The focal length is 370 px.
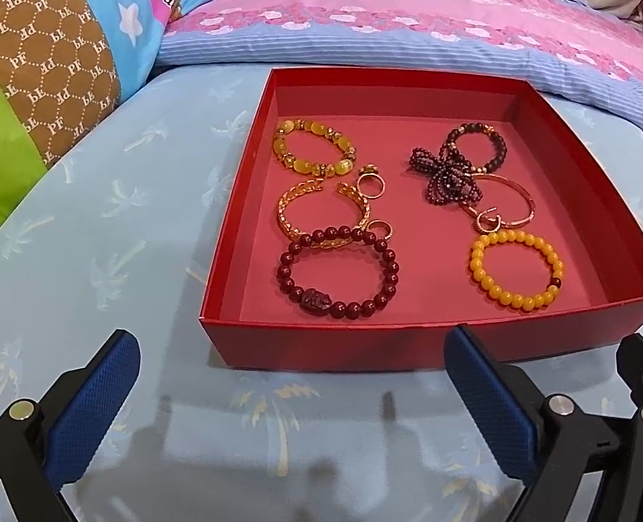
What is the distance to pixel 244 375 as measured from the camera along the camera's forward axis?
179 millimetres

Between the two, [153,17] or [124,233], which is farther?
[153,17]

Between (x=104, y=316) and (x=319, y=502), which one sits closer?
(x=319, y=502)

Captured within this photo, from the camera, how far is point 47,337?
182mm

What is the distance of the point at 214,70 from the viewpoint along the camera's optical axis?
1.363 ft

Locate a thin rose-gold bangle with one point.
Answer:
(507, 202)

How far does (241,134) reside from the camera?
1.025ft

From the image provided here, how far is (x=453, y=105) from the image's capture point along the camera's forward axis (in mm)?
309

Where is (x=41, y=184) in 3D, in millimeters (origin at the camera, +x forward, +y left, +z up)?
(262, 251, 62)

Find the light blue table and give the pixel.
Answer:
[94,263]

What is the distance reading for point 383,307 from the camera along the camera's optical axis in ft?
0.655

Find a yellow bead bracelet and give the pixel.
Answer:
(516, 272)

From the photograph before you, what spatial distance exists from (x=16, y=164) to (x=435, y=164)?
354mm

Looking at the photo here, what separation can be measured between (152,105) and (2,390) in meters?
0.329

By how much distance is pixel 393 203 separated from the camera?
0.823 feet

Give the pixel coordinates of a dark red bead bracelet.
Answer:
[338,273]

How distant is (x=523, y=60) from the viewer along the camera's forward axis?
35.5 cm

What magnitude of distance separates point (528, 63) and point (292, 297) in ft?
1.299

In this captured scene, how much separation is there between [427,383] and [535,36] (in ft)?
1.871

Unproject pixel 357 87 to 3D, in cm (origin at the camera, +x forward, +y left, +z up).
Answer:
(30.0, -3.4, 15.0)

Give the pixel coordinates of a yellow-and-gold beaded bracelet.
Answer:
(314, 145)

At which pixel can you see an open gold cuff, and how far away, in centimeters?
(325, 209), 24.8 centimeters

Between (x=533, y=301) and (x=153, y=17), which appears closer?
(x=533, y=301)
